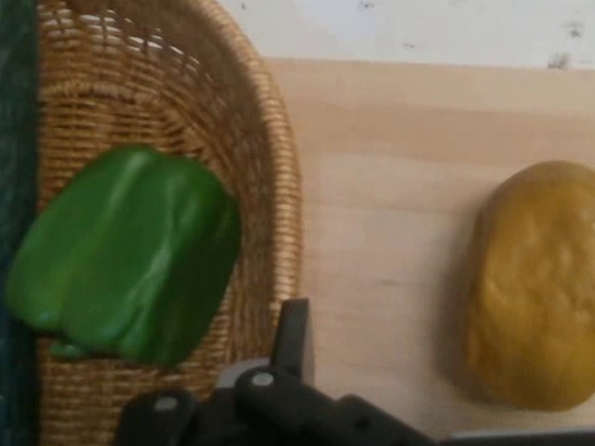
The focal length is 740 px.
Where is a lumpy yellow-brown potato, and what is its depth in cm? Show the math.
Location: (545, 287)
Edges: (532, 410), (544, 162)
Size in pixels = √((544 − 532)² + (410 − 162)²) = 248 px
Real size ≈ 9.4 cm
Distance from the camera = focal length × real size / size in pixels = 740 × 9.4 / 248 = 28.0 cm
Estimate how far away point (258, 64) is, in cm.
27.2
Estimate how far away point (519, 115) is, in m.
0.341
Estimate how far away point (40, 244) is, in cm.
27.7
